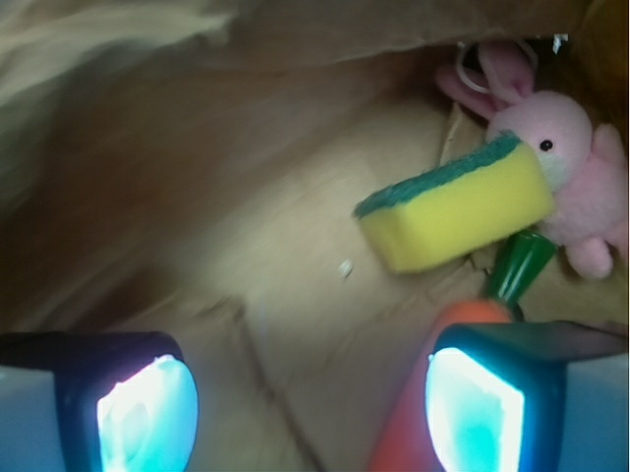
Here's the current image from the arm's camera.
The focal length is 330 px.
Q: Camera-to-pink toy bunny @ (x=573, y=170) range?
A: Approximately 111 mm.
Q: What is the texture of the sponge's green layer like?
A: It looks rough and fibrous, like a scouring pad.
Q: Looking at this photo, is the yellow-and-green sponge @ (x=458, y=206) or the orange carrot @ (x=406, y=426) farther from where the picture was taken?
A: The orange carrot.
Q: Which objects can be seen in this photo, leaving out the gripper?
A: There is a sponge, a pink toy bunny and an orange carrot-like object with a green top, all on a brown papery surface.
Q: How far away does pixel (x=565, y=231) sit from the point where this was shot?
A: Approximately 123 mm.
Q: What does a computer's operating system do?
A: It manages the computer's hardware and lets other programs run on it.
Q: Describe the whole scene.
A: The camera looks into what appears to be a brown paper bag or a similar creased brown container. A yellow and green sponge, a pink plush bunny and an orange carrot-like object with a green top are grouped toward the right. Two gripper fingers with bright bluish glowing pads reach in from the bottom corners.
